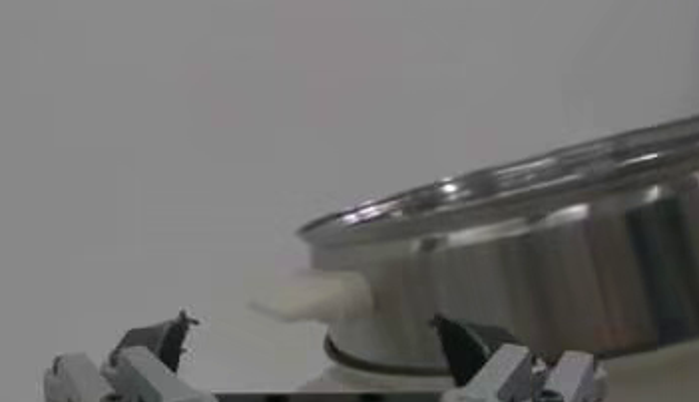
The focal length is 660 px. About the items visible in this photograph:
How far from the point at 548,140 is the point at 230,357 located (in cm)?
45.5

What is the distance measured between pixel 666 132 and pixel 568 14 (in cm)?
41.1

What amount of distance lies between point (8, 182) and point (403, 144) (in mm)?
403

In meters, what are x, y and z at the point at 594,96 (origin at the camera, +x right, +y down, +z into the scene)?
(0.301, -0.130, 0.850)

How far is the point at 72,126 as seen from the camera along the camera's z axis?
1.885 feet

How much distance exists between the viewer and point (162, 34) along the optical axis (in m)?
0.615

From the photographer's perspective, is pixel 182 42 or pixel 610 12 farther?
pixel 610 12

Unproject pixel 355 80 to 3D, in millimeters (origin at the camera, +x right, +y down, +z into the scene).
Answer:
(4, -129, 710)

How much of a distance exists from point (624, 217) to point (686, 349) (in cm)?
5.5

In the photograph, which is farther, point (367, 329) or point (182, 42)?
point (182, 42)

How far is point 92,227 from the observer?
58.0 cm

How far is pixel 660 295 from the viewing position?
267mm

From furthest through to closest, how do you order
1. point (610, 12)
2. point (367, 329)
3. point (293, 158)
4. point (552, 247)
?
point (610, 12) > point (293, 158) > point (367, 329) > point (552, 247)

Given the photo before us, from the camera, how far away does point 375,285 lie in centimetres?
31.6

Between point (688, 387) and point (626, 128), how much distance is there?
65.5cm

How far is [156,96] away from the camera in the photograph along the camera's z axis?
610mm

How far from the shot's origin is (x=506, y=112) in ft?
2.599

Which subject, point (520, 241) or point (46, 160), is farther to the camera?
point (46, 160)

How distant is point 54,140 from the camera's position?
1.861 feet

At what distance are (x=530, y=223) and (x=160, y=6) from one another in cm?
46.9

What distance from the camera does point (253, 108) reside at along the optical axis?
0.654 metres

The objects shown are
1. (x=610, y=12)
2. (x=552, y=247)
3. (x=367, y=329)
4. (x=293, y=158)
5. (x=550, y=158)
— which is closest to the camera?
(x=552, y=247)

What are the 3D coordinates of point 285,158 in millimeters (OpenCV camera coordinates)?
(-67, -44, 668)
